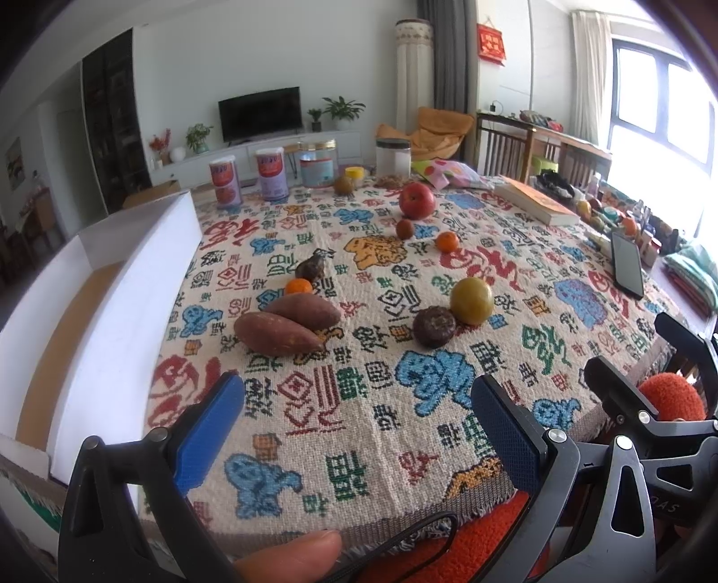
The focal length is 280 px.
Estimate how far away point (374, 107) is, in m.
2.55
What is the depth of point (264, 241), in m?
0.44
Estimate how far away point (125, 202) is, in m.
2.05
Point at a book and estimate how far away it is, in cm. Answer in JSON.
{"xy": [542, 207], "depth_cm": 49.7}
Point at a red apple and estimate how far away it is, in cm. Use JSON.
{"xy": [417, 203], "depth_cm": 45.8}
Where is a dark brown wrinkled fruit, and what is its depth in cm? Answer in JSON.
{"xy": [435, 324], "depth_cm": 26.0}
